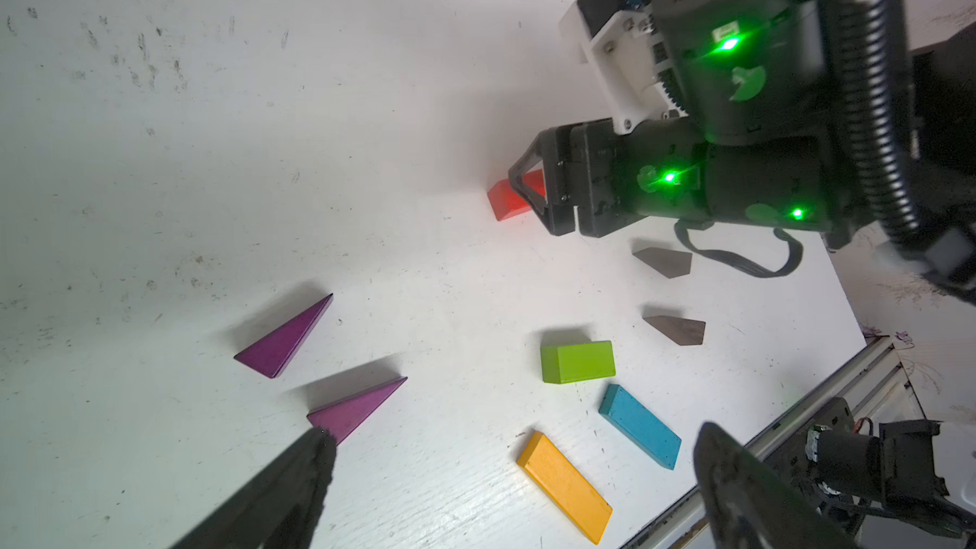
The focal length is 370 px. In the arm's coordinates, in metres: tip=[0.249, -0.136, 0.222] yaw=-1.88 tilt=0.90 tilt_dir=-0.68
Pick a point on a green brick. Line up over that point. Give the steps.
Green brick: at (577, 362)
Where the gripper would land: (399, 401)
Error right in the picture: about 0.145 m
Error up in the picture: about 0.027 m
Picture right, in the arm's axes = (cos(yaw), sin(yaw)) = (cos(-1.88), sin(-1.88)) = (-0.304, -0.953)
Picture up, in the arm's axes = (-sin(yaw), cos(yaw)) = (0.953, -0.304)
Move = error right * picture right + error up * picture up = 0.145 * (-0.304, -0.953) + 0.027 * (0.953, -0.304) = (-0.018, -0.146) m
Goal = tip + move = (0.249, -0.136) + (-0.018, -0.146) = (0.231, -0.282) m
Length of the move = sqrt((-0.018)^2 + (-0.146)^2) = 0.147 m
Lined up already (within 0.02 m)? 0.147 >= 0.02, so no
